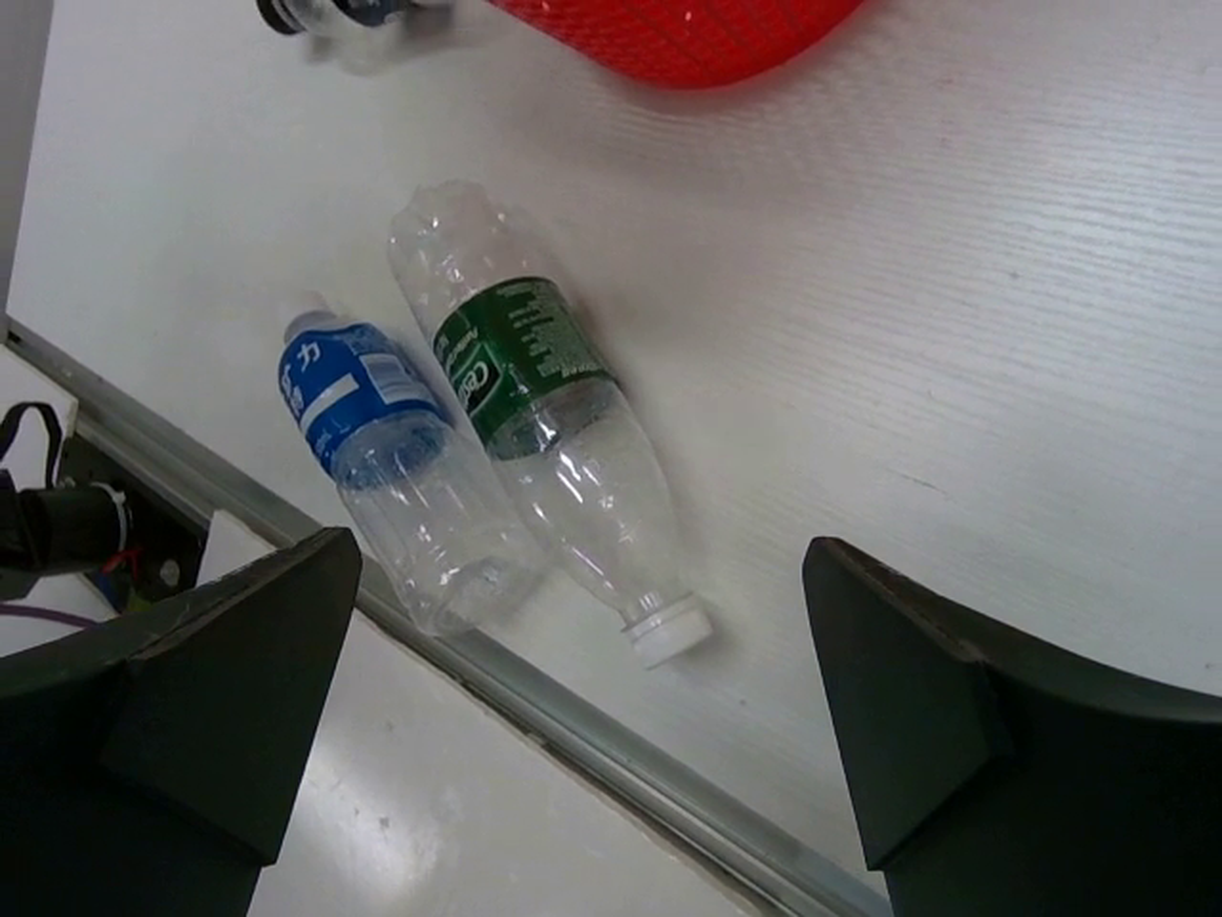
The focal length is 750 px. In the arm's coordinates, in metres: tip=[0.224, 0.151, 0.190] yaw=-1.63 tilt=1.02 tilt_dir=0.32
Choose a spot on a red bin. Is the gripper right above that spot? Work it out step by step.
Red bin: pixel (663, 42)
Where the gripper would land: (818, 522)
Offset right in the picture ≈ -0.043 m
Offset up in the picture ≈ 0.180 m
Picture right, in the arm's axes = (cos(yaw), sin(yaw)) = (cos(-1.63), sin(-1.63)) = (-0.059, -0.998)
Picture up, in the arm's axes = (-sin(yaw), cos(yaw)) = (0.998, -0.059)
Move = offset right * picture right + offset up * picture up = -0.043 * (-0.059, -0.998) + 0.180 * (0.998, -0.059) = (0.182, 0.032) m
Goal = tip + move = (0.224, 0.151) + (0.182, 0.032) = (0.406, 0.183) m
Distance to move = sqrt(0.182^2 + 0.032^2) = 0.185 m
Lined up (within 0.02 m)? 0.185 >= 0.02, so no
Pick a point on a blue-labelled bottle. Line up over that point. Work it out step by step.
Blue-labelled bottle: pixel (422, 495)
Where the gripper would land: (818, 522)
Offset right in the picture ≈ -0.174 m
Offset up in the picture ≈ 0.009 m
Picture right, in the arm's axes = (cos(yaw), sin(yaw)) = (cos(-1.63), sin(-1.63)) = (-0.059, -0.998)
Picture up, in the arm's axes = (-sin(yaw), cos(yaw)) = (0.998, -0.059)
Move = offset right * picture right + offset up * picture up = -0.174 * (-0.059, -0.998) + 0.009 * (0.998, -0.059) = (0.019, 0.173) m
Goal = tip + move = (0.224, 0.151) + (0.019, 0.173) = (0.243, 0.324) m
Distance to move = sqrt(0.019^2 + 0.173^2) = 0.174 m
Already lined up (within 0.02 m)? 0.174 >= 0.02, so no
